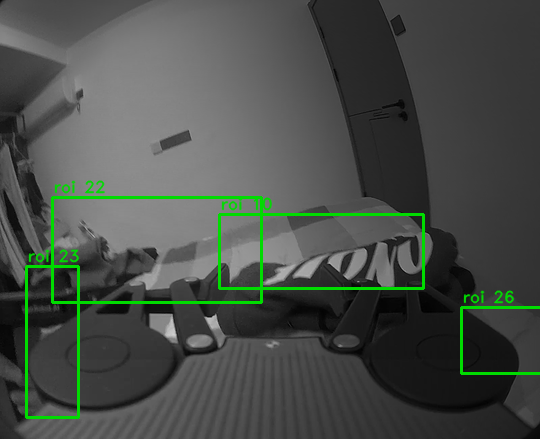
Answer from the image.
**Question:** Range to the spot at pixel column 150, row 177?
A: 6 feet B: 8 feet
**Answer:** A: 6 feet

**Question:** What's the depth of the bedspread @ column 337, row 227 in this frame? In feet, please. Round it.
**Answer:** 2 feet

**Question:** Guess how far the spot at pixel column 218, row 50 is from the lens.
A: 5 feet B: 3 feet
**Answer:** A: 5 feet

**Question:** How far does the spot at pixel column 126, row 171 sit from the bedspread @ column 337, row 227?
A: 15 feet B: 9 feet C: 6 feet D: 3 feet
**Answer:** C: 6 feet

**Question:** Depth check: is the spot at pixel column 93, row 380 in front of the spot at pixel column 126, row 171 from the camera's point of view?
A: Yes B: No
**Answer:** A: Yes

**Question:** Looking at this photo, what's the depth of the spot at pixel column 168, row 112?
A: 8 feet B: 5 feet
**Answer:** B: 5 feet

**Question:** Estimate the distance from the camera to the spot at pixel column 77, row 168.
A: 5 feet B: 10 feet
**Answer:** A: 5 feet

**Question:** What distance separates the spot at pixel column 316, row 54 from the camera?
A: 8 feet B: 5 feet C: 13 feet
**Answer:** B: 5 feet

